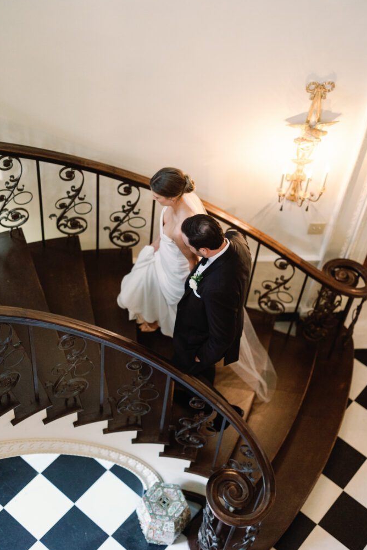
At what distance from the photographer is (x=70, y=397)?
2.99 meters

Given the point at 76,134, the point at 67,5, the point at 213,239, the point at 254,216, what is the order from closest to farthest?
the point at 213,239
the point at 67,5
the point at 76,134
the point at 254,216

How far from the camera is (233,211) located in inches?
177

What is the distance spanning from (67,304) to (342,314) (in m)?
2.33

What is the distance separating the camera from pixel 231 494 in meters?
2.88

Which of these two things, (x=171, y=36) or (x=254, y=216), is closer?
(x=171, y=36)

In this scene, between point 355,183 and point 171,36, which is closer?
point 171,36

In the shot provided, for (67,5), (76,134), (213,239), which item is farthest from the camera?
(76,134)

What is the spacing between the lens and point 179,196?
3.13 metres

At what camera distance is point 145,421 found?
3.34m

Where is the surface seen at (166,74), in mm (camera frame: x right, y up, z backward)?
(-125, 1450, -3630)

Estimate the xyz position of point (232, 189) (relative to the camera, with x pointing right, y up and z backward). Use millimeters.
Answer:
(427, 740, -4363)

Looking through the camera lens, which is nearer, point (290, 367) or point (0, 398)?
point (0, 398)

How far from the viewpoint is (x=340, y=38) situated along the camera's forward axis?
3.62m

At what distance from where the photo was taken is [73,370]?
3.18m

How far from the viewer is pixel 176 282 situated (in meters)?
3.40

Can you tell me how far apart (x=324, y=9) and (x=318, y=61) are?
0.36 meters

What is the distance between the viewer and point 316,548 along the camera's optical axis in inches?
139

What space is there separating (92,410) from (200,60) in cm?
253

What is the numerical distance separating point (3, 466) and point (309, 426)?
247 centimetres

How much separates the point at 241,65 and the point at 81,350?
236 centimetres

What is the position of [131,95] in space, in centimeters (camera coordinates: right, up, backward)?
(-39, 132, -371)

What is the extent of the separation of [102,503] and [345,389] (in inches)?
86.1
